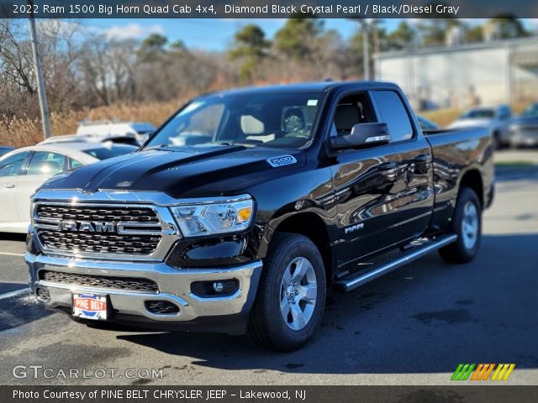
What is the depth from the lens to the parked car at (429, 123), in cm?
900.0
